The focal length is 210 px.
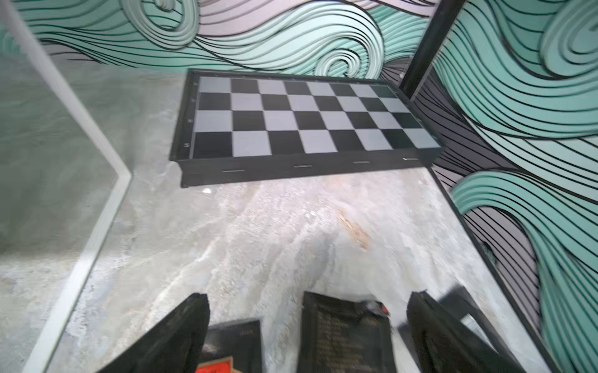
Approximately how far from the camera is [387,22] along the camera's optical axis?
16.29 inches

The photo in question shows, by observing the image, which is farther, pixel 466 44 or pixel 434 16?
pixel 434 16

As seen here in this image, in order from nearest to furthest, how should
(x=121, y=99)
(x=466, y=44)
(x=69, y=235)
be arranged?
(x=69, y=235)
(x=121, y=99)
(x=466, y=44)

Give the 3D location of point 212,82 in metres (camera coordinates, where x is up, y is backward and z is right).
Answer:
(0.136, -0.299, -0.130)

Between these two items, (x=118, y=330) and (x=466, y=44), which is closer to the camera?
(x=118, y=330)

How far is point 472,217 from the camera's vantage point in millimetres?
316

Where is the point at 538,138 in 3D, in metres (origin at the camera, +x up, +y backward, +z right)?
(0.050, -0.248, 0.278)

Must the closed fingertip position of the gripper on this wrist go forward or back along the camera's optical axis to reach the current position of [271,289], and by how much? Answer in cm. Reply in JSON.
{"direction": "forward", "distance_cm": 9.2}

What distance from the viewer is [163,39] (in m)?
0.364

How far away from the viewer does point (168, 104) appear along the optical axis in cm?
31.4

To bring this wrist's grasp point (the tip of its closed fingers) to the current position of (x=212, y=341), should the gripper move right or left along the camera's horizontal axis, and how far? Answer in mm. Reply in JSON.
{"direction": "left", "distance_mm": 69}

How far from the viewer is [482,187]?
30.4 cm

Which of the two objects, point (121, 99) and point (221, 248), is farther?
point (121, 99)

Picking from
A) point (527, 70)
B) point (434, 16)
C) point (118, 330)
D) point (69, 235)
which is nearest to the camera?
point (118, 330)

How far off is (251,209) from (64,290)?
15.2cm

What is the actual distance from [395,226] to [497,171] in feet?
0.560

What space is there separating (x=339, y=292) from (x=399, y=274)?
0.070 metres

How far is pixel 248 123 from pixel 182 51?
9.85 inches

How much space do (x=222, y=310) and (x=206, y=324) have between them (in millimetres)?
81

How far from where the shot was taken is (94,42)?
0.351 meters

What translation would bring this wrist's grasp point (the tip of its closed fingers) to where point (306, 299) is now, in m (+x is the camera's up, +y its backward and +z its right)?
(-0.044, -0.089, 0.002)

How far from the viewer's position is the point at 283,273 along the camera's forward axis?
7.75 inches

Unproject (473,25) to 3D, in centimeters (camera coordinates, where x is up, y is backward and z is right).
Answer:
(22.8, -32.3, 26.1)

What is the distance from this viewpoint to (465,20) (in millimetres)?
335

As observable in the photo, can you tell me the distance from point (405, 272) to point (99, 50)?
1.847ft

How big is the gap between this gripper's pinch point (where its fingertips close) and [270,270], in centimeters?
10.9

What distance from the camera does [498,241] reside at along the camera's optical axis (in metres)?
0.285
